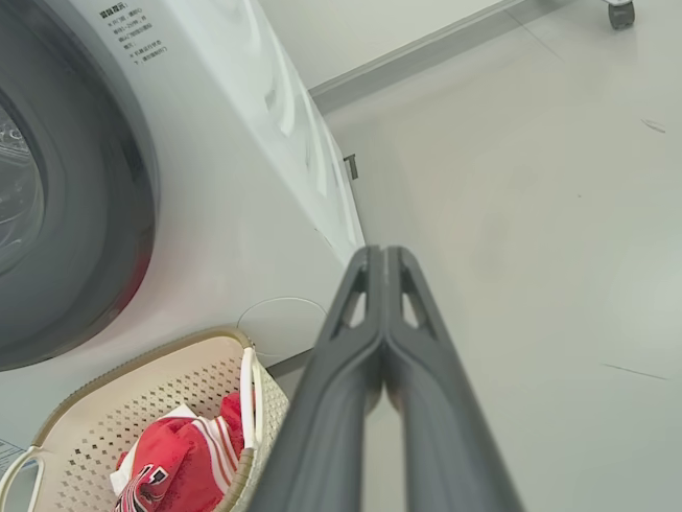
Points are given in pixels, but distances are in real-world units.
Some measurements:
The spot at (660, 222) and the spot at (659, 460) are 278 mm apart.
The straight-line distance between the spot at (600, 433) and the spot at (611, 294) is 155 mm.
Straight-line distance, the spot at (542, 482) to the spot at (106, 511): 421 mm.
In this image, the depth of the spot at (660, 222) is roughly 573 mm.
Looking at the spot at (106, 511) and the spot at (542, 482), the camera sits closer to the spot at (542, 482).
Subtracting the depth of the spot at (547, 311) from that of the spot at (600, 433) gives -107 mm.
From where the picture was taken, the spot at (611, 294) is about 541 mm away.
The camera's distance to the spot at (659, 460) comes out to 418 mm.
